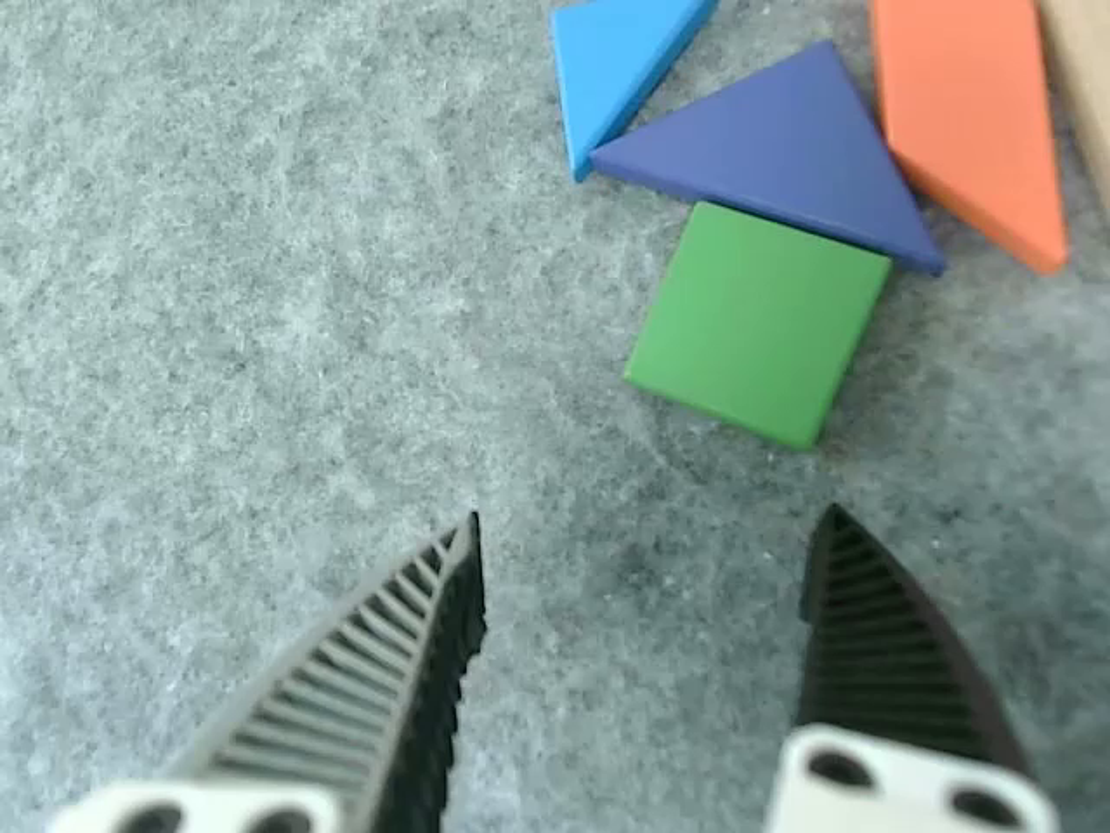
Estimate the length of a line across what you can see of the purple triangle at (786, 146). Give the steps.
Real size ≈ 2.9 cm
Opposite edges: (765, 217), (817, 42)
Size in the image = √((817 − 765)² + (217 − 42)²) = 183 px
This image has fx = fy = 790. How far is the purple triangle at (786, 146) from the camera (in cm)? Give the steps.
Distance = focal length × real size / size in the image = 790 × 2.9 / 183 = 12.5 cm
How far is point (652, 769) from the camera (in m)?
0.13
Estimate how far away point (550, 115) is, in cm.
15.4
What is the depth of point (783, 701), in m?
0.12
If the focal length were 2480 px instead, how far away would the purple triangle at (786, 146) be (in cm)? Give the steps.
Distance = focal length × real size / size in the image = 2480 × 2.9 / 183 = 39.3 cm
